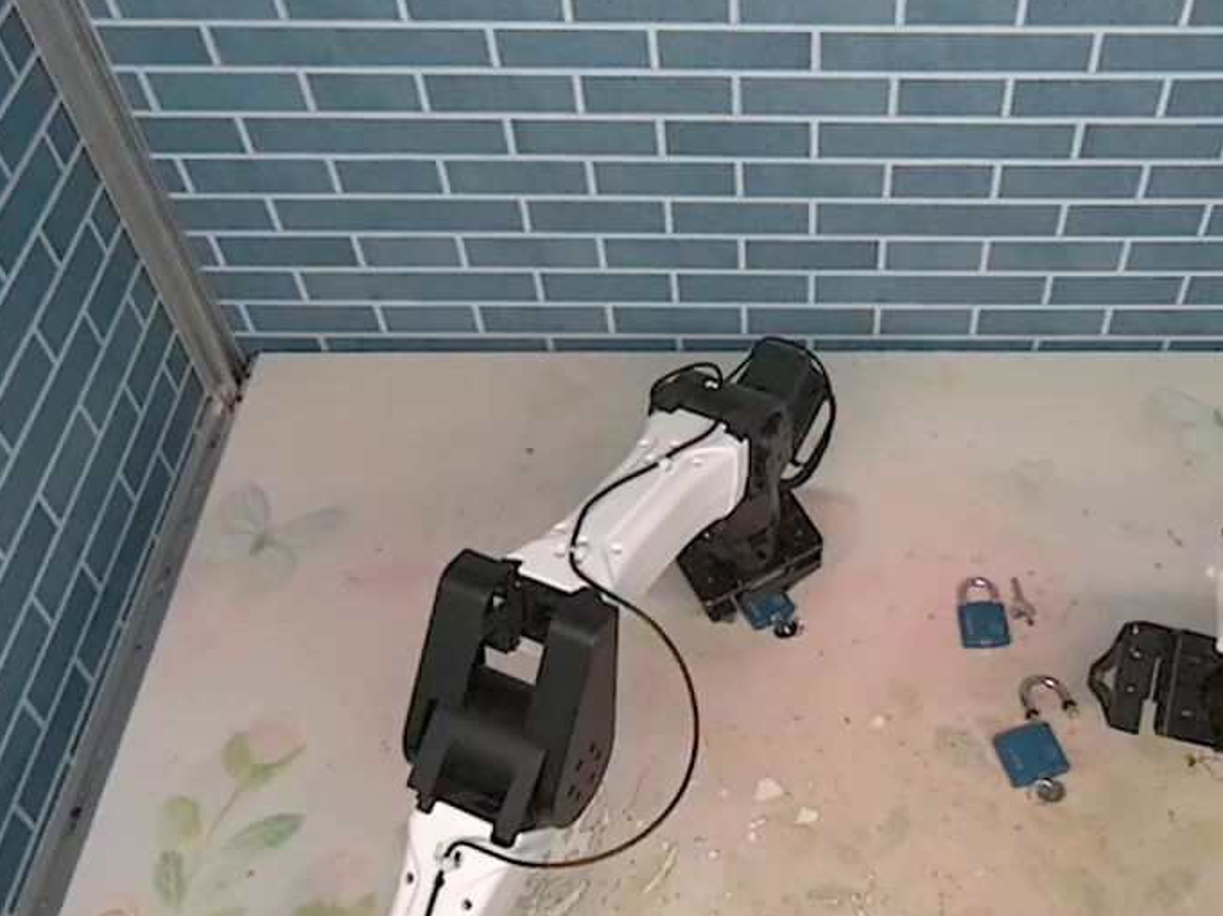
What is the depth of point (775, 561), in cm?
96.7
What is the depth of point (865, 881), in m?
0.920
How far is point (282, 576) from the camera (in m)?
1.089
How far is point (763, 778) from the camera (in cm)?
96.8
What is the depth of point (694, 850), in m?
0.935
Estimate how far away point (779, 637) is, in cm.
104.1
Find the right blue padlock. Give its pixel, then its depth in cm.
(1032, 753), 97.3 cm
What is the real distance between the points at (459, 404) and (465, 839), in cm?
62.3
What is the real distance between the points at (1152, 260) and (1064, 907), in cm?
57.3
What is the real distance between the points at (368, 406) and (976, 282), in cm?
57.0
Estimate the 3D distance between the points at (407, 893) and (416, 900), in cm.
0.7
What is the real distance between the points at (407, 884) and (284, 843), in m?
0.325
